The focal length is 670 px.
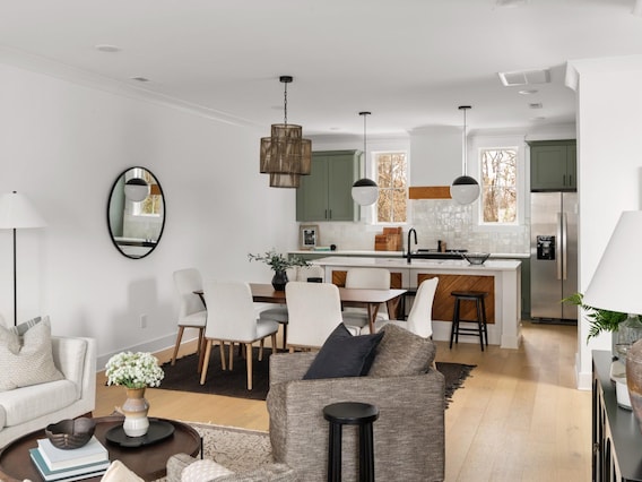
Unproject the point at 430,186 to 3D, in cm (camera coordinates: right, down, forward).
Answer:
(149, -75, 914)

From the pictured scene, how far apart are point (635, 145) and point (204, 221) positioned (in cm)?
448

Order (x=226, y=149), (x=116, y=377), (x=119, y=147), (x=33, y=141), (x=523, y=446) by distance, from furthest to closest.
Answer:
(x=226, y=149), (x=119, y=147), (x=33, y=141), (x=523, y=446), (x=116, y=377)

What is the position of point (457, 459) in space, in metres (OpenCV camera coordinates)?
(0.78, 1.25, 3.82)

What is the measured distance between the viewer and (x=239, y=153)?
8.30 m

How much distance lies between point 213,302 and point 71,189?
4.98 ft

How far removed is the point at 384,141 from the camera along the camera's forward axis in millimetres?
9830

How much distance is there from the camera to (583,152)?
526 cm

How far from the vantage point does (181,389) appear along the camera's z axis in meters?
5.34

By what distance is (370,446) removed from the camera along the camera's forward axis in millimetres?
2710

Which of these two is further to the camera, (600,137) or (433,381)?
(600,137)

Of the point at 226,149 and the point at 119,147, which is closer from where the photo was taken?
the point at 119,147

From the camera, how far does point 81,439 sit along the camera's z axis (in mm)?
2708

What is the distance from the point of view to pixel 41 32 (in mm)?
4360

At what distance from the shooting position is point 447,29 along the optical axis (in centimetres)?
431

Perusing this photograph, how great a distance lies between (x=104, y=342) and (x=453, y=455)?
11.2ft

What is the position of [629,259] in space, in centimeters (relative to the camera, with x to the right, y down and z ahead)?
(77, 5, 166)

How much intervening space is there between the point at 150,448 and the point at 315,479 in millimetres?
738

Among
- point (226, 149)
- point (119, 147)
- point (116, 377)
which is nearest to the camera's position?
point (116, 377)

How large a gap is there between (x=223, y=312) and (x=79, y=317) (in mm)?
1280

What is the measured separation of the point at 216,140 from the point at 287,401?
5.29 m

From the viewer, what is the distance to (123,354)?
9.73ft

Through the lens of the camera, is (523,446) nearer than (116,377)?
No
